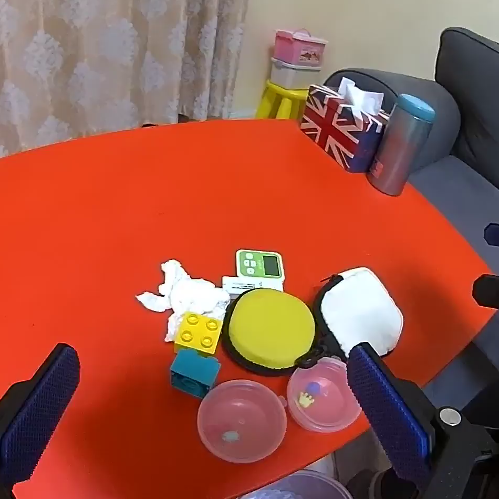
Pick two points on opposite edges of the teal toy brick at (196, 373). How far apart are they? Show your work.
True size ≈ 3.1 cm
Endpoints: (172, 363), (214, 381)
Size in pixels = √((214 − 172)² + (381 − 363)²) = 46 px
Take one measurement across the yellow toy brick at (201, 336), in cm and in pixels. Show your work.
True size ≈ 3.1 cm
Endpoints: (177, 330), (217, 340)
Size in pixels = √((217 − 177)² + (340 − 330)²) = 41 px
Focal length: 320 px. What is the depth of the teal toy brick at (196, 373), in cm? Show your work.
Depth = focal length × true size ÷ size in pixels = 320 × 3.1 ÷ 46 = 21.6 cm
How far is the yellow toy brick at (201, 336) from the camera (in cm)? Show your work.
Depth = focal length × true size ÷ size in pixels = 320 × 3.1 ÷ 41 = 24.2 cm
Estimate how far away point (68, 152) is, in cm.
45.1
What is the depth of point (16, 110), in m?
0.902
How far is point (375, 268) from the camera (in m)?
0.342
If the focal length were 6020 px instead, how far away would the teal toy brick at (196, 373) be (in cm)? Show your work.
Depth = focal length × true size ÷ size in pixels = 6020 × 3.1 ÷ 46 = 405.7 cm
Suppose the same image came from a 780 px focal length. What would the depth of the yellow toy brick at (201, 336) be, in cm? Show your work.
Depth = focal length × true size ÷ size in pixels = 780 × 3.1 ÷ 41 = 59.0 cm
